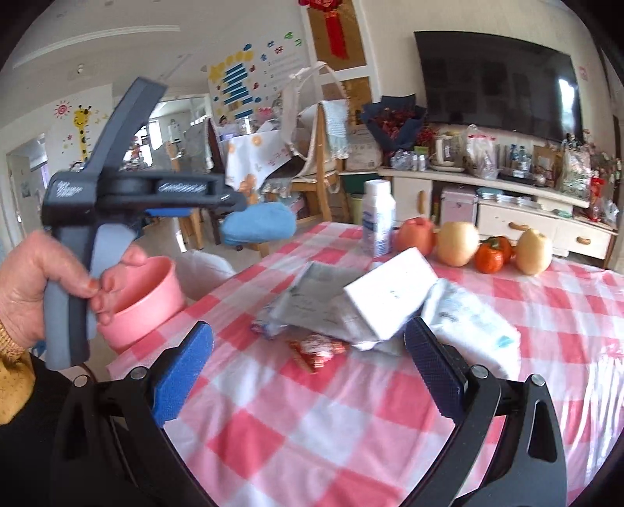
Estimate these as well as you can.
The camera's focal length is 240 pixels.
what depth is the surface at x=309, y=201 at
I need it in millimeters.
about 2095 mm

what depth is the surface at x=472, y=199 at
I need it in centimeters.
about 107.4 cm

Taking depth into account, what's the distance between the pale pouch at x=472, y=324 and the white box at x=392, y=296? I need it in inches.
about 3.6 in

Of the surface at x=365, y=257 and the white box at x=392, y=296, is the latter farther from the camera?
no

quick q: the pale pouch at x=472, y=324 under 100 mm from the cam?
no

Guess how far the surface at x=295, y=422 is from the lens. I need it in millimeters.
about 174 mm

